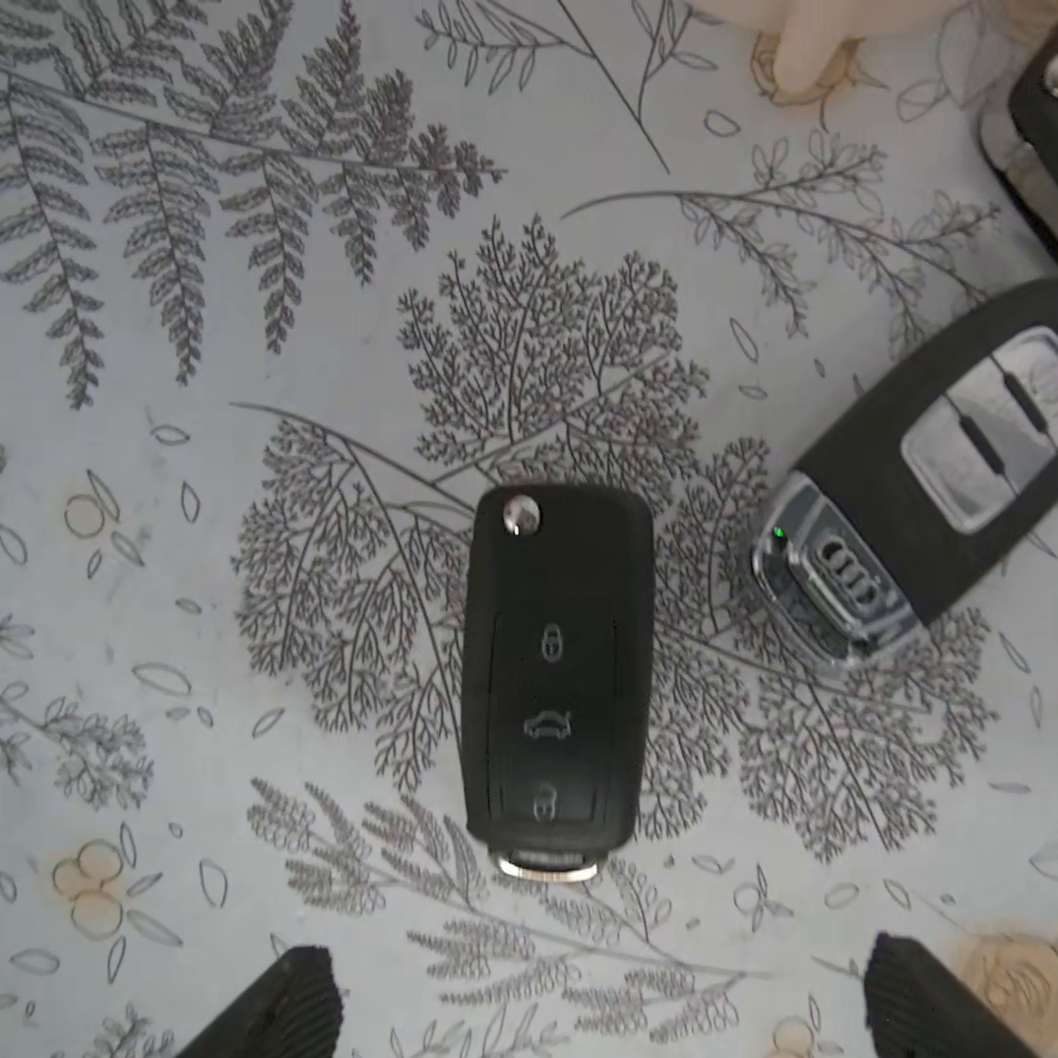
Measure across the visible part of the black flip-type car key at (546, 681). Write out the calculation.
Physical size ≈ 3.3 cm
Opposite edges: (462, 679), (649, 685)
Size in pixels = √((649 - 462)² + (685 - 679)²) = 187 px
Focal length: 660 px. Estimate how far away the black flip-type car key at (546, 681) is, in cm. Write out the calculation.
Depth = focal length × physical size / size in pixels = 660 × 3.3 / 187 = 11.6 cm
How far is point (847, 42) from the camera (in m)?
0.131
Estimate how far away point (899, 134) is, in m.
0.133
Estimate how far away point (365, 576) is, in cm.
13.0
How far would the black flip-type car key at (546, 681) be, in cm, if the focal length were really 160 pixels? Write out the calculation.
Depth = focal length × physical size / size in pixels = 160 × 3.3 / 187 = 2.8 cm
